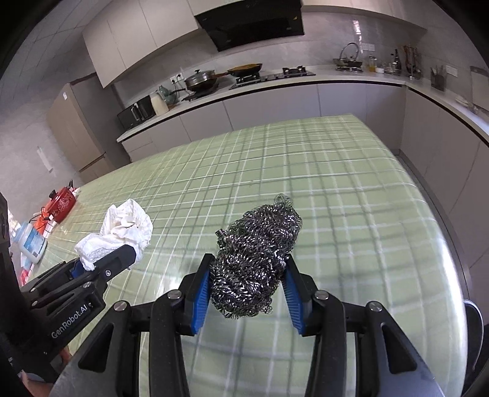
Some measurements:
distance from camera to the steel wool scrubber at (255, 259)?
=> 9.2cm
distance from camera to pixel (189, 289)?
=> 7.9cm
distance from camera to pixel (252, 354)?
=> 12.9cm
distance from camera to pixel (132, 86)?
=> 166.1cm
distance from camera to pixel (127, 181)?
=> 46.7cm
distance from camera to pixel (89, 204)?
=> 47.4cm
